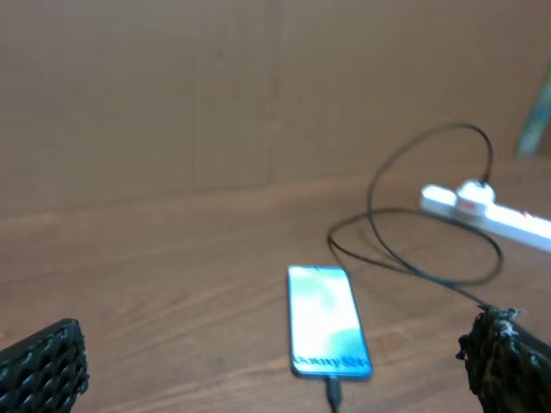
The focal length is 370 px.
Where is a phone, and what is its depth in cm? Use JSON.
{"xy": [330, 355], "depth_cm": 36.1}
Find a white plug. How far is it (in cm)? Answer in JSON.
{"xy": [467, 205], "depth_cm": 59.2}
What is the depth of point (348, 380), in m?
0.35
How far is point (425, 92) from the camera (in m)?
0.77
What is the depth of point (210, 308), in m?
0.42
